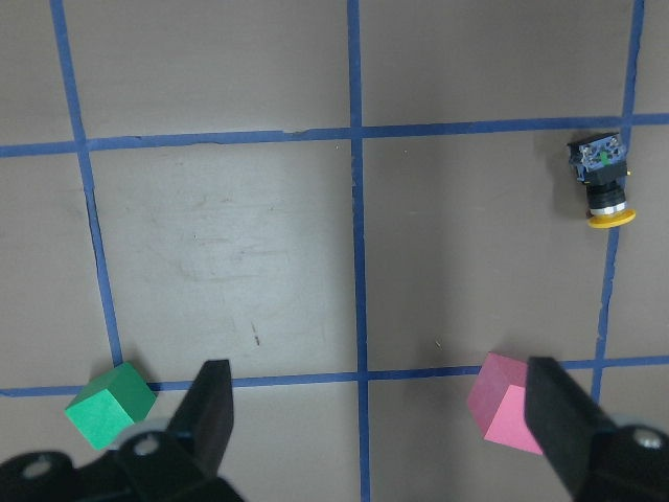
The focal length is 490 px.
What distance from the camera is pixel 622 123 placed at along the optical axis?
432mm

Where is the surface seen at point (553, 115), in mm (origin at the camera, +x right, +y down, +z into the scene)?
(184, -117, 428)

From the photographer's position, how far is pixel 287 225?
44.6 centimetres

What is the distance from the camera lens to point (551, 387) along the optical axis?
126 mm

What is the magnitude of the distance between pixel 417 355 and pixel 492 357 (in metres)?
0.07

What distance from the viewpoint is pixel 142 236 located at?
445mm

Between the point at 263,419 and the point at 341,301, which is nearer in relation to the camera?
the point at 341,301

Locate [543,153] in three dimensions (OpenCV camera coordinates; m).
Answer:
(0.178, -0.086, 0.436)

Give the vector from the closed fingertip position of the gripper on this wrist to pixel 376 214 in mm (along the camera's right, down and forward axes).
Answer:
(19, -70, 286)

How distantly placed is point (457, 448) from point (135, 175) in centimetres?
41.8

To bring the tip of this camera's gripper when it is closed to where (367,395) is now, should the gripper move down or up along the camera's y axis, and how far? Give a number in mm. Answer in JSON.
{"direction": "down", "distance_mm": 110}

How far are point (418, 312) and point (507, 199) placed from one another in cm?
13.4

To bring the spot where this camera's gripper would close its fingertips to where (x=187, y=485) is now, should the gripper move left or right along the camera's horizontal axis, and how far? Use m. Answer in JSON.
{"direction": "left", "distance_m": 0.037}

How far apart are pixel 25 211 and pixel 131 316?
131 mm

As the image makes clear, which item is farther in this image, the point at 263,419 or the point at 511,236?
the point at 263,419

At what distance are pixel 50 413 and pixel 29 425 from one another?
27mm

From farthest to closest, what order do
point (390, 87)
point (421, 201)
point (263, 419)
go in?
1. point (263, 419)
2. point (421, 201)
3. point (390, 87)

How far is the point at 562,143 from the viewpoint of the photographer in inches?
17.11

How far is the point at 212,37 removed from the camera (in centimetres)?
40.2

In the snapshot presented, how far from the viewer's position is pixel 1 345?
0.47 metres

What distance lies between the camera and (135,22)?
0.40m

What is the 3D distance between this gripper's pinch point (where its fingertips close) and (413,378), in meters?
0.35

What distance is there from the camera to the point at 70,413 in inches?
17.39

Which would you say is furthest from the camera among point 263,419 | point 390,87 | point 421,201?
point 263,419

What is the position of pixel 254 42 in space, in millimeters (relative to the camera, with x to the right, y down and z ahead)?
(-73, -171, 404)

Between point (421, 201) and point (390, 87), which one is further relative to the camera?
point (421, 201)

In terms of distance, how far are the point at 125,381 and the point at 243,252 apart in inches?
6.56
